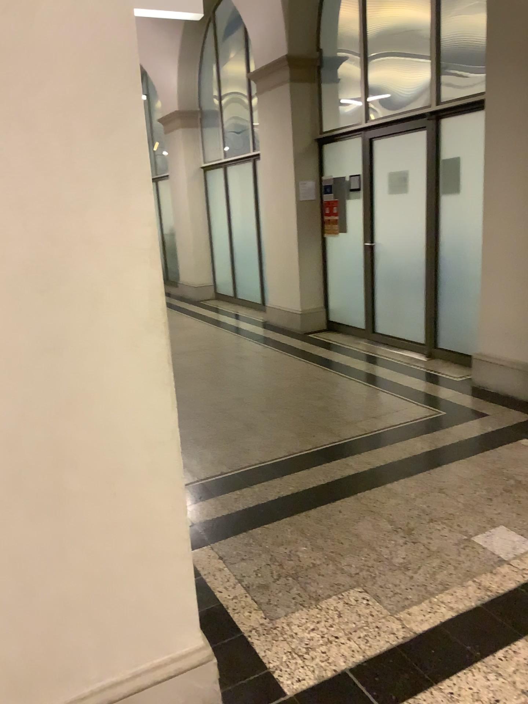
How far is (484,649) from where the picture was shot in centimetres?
195

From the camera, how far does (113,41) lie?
52.2 inches

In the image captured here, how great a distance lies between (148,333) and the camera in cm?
148

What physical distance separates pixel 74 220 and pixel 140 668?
48.4 inches

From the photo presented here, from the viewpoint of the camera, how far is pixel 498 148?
4129 mm

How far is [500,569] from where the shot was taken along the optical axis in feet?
7.74

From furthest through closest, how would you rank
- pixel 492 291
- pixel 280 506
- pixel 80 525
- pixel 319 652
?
pixel 492 291
pixel 280 506
pixel 319 652
pixel 80 525

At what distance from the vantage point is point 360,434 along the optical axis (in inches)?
151

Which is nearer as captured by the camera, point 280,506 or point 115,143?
point 115,143

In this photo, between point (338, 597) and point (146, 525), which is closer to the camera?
point (146, 525)

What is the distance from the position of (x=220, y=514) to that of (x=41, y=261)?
1.94m

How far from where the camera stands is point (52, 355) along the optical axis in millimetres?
1381

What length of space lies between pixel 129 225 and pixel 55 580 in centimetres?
91

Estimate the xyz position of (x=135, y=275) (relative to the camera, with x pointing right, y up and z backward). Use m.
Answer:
(-0.32, 0.17, -1.44)

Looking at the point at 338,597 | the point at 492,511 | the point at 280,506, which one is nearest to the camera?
the point at 338,597

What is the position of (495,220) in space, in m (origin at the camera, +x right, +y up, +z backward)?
(1.69, 0.91, -4.27)

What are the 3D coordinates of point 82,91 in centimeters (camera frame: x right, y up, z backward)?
(-41, 57, -132)

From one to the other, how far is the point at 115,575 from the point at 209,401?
311cm

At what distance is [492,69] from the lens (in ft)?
13.2

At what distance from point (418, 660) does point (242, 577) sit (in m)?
0.78

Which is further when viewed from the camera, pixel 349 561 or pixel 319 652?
pixel 349 561

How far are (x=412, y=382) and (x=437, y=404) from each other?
0.54 meters

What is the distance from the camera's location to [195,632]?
67.1 inches
